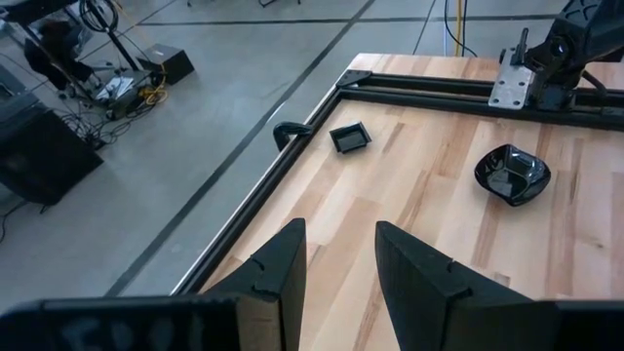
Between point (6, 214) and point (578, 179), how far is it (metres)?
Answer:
3.168 m
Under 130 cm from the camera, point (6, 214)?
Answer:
No
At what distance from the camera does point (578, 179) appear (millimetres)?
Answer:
416 mm
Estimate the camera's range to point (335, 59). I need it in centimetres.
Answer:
257.7 cm
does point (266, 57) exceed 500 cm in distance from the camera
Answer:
No
